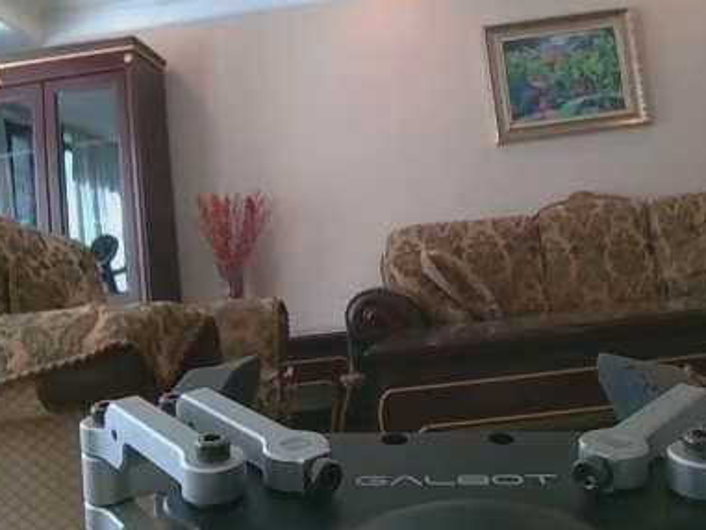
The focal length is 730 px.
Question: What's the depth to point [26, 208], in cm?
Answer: 357.0 centimetres

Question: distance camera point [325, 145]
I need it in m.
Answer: 3.718 metres

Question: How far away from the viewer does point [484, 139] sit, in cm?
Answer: 359.6 centimetres

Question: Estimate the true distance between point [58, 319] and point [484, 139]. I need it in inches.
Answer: 101.5 inches

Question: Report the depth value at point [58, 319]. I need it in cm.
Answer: 144.8 centimetres

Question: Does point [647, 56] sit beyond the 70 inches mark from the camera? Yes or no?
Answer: Yes

